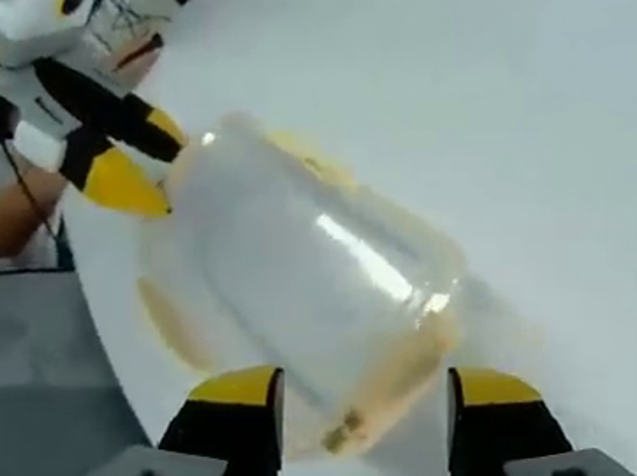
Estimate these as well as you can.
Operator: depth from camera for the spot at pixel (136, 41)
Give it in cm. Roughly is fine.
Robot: Around 50 cm.
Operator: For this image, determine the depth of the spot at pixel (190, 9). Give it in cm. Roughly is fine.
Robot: Around 53 cm.
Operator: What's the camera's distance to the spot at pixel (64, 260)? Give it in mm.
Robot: Around 647 mm.
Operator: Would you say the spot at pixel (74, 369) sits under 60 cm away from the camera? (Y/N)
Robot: Y.
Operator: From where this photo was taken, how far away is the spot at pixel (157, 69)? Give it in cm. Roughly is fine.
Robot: Around 48 cm.
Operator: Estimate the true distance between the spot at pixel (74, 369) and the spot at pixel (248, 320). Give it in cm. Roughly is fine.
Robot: Around 23 cm.
